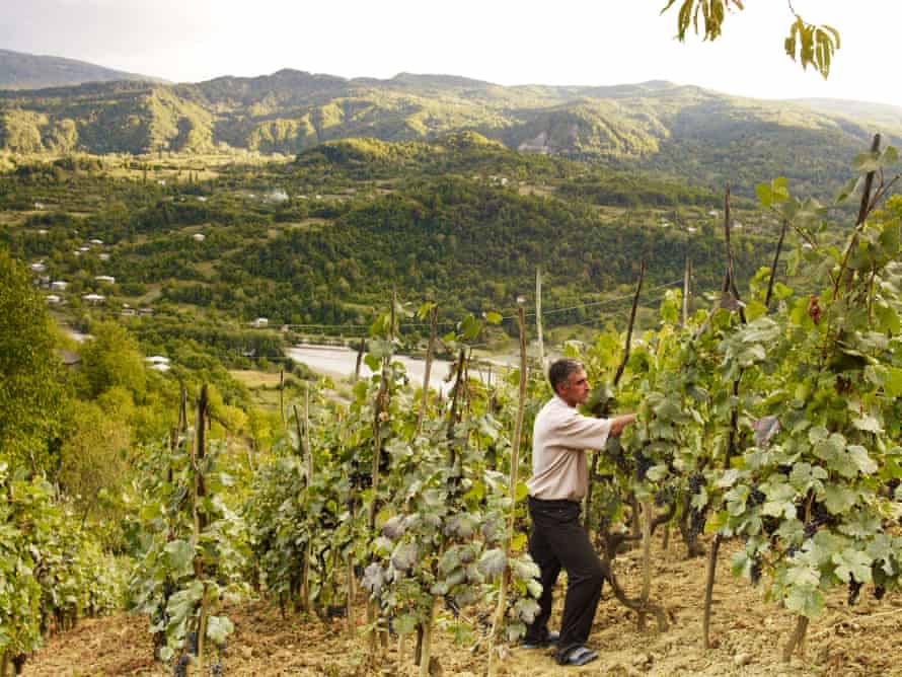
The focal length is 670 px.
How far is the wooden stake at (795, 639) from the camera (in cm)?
332.4
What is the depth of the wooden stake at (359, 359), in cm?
494.1
